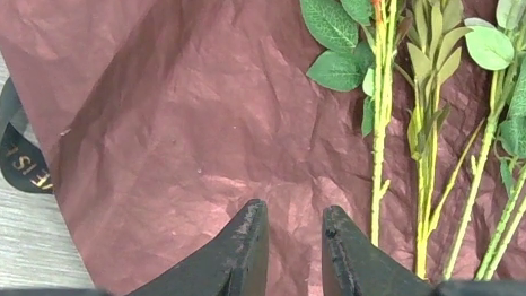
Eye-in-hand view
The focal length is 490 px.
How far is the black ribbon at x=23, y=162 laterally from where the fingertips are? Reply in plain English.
Seen from the wrist camera, the black ribbon at x=23, y=162 is offset from the fingertips by 6.1 in left.

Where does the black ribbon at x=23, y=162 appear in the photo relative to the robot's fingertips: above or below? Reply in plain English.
The black ribbon at x=23, y=162 appears above the robot's fingertips in the photo.

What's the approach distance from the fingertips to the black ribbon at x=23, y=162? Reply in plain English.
The forward distance from the fingertips along the gripper's pointing direction to the black ribbon at x=23, y=162 is 3.6 in.

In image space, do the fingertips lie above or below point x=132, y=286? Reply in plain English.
In the picture, the fingertips are above point x=132, y=286.

